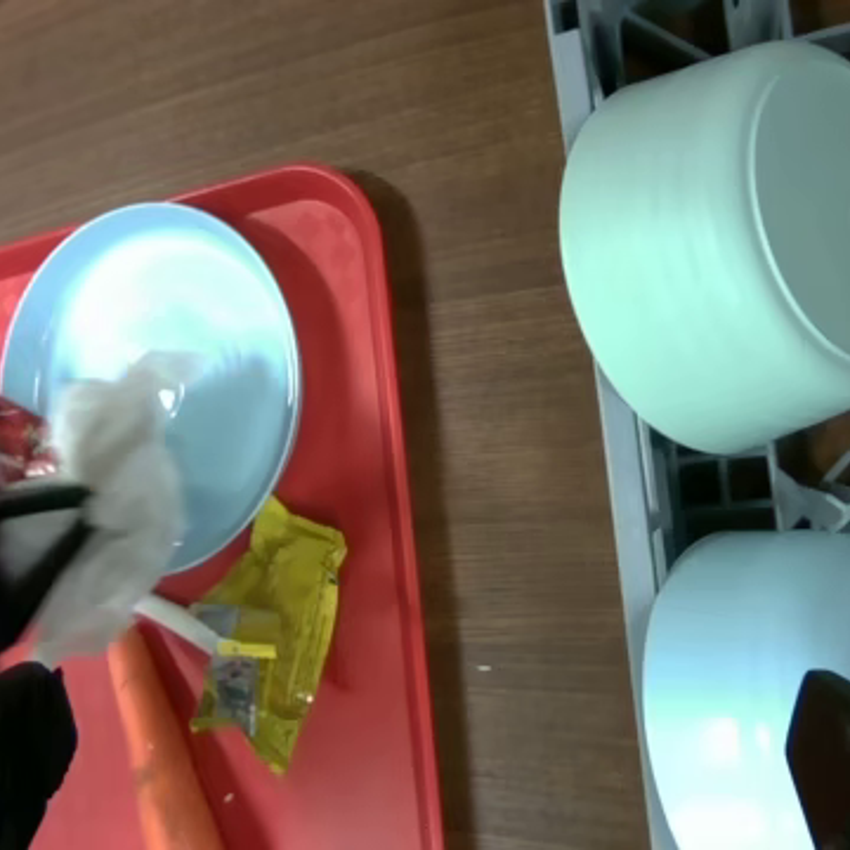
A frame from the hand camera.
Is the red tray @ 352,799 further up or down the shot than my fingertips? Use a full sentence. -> In the shot, the red tray @ 352,799 appears further down.
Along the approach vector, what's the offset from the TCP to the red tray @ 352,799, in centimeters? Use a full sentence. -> Looking down the gripper's axis, the fingertips are behind the red tray @ 352,799 by 17.3 cm.
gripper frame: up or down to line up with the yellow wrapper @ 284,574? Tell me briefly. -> It's down.
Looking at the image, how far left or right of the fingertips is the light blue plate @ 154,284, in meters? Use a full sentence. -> The lateral move that lines the hand up with the light blue plate @ 154,284 is 0.140 m left.
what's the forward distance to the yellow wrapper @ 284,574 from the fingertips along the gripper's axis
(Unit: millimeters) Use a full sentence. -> The forward distance from the fingertips along the gripper's pointing direction to the yellow wrapper @ 284,574 is 214 mm.
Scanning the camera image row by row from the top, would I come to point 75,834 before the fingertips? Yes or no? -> No.
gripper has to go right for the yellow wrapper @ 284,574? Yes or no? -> no
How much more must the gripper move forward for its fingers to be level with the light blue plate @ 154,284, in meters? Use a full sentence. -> Only counting the approach direction, the light blue plate @ 154,284 is forward of the fingertip plane by 0.314 m.
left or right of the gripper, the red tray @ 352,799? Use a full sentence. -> Aligning the TCP with the red tray @ 352,799 requires a shift to the left.
